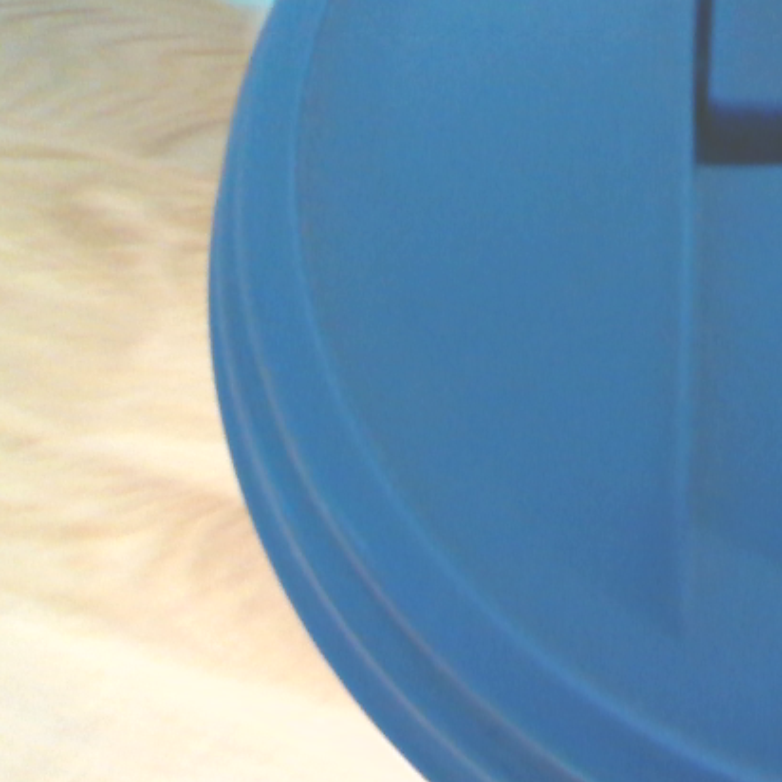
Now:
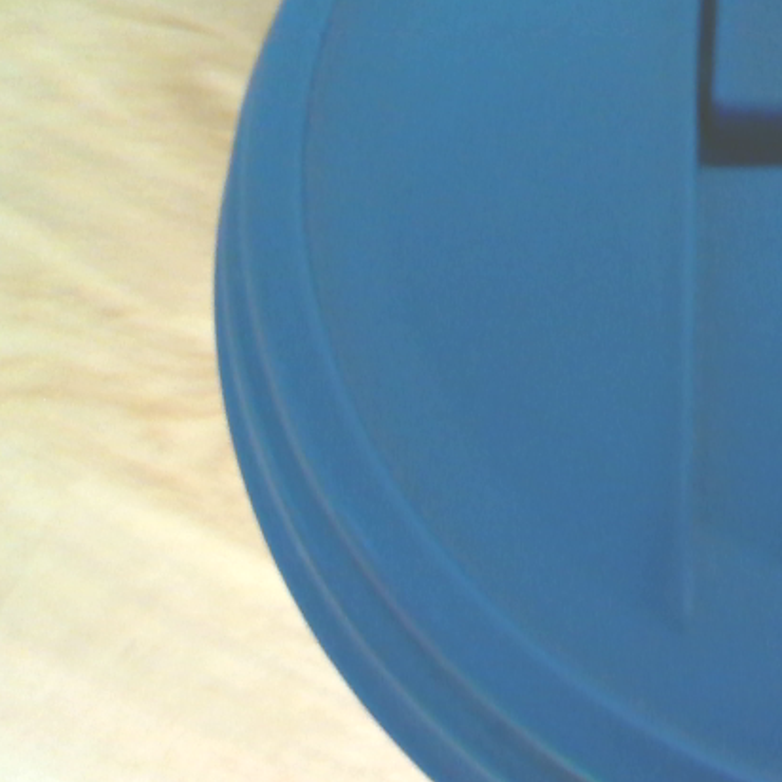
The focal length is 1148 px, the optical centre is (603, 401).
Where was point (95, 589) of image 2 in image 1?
[37, 725]
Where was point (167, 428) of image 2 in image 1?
[109, 543]
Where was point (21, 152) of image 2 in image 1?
out of view
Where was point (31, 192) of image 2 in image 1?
out of view
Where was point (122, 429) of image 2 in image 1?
[61, 550]
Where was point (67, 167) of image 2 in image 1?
out of view
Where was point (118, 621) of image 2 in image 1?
[62, 758]
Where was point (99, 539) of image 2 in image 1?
[40, 671]
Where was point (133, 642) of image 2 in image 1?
[79, 780]
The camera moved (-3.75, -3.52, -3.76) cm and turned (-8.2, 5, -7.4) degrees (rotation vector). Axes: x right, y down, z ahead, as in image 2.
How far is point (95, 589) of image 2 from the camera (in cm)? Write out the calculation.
Same point in image 1: (37, 725)
Lens distortion: small
Corrected for the turn = (37, 725) rotated by (8.2, -5, 7.4) degrees = (-105, 482)
Parallax in x = -105 - 95 = -200 px
Pixels from centre = -105 - 603 = -708 px
Depth = (focal length · move right - pixels from centre · move ahead) / parallax = (1148 · (-3.75) - (-708) · (-3.76)) / (-200) = (-4305 - 2662.08) / (-200) = -6967.08 / (-200) = 34.8 cm
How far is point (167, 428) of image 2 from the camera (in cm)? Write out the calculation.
Same point in image 1: (109, 543)
Lens distortion: small
Corrected for the turn = (109, 543) rotated by (8.2, -5, 7.4) degrees = (-17, 307)
Parallax in x = -17 - 167 = -184 px
Pixels from centre = -17 - 603 = -620 px
Depth = (focal length · move right - pixels from centre · move ahead) / parallax = (1148 · (-3.75) - (-620) · (-3.76)) / (-184) = (-4305 - 2331.2) / (-184) = -6636.2 / (-184) = 36.1 cm
